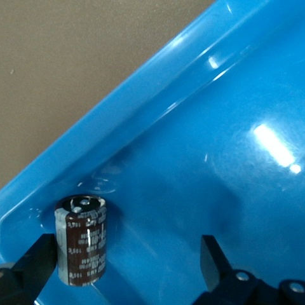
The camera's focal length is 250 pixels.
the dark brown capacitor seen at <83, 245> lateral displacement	left by 23 mm
